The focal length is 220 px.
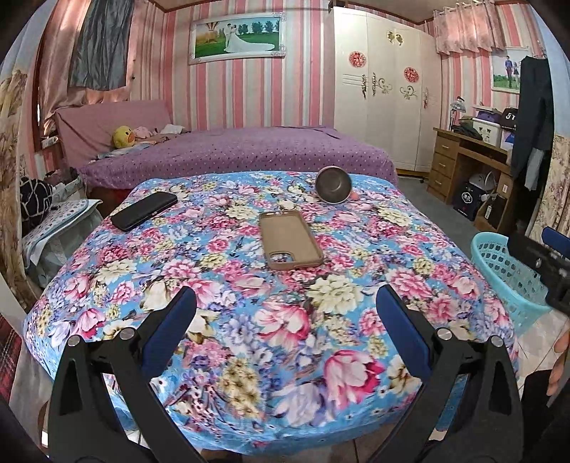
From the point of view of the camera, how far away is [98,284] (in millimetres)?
214

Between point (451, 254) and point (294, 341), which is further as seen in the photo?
point (451, 254)

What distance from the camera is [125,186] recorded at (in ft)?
3.51

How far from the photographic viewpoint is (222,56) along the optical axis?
7.338ft

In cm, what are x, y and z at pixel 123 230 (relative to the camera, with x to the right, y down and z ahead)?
(-31.1, 0.8, 34.1)

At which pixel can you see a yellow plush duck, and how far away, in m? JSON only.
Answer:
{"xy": [123, 136], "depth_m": 1.438}

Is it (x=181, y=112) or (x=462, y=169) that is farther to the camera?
(x=181, y=112)

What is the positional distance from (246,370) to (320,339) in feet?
0.24

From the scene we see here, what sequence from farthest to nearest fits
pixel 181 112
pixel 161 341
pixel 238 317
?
1. pixel 181 112
2. pixel 238 317
3. pixel 161 341

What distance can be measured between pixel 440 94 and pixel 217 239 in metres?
3.33

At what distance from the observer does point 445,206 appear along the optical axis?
5.747ft

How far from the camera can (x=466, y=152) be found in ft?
4.69

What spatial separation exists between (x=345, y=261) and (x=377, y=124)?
8.424 ft

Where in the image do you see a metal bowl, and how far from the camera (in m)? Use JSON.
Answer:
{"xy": [333, 184], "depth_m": 0.459}

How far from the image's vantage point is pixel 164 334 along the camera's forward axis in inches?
2.81

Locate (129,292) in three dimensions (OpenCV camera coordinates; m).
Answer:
(-0.194, 0.082, 0.216)

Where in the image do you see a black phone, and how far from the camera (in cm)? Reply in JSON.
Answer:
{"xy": [144, 211], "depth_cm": 38.8}

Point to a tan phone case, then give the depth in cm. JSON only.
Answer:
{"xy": [289, 239], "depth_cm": 33.2}

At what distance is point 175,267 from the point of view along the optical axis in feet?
0.89

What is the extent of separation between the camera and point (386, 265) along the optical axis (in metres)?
0.28

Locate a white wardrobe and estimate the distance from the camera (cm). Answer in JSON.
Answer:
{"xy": [381, 107], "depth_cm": 216.2}

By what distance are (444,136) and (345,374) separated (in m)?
2.47

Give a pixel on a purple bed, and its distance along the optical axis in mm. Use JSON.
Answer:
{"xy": [242, 153], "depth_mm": 1093}
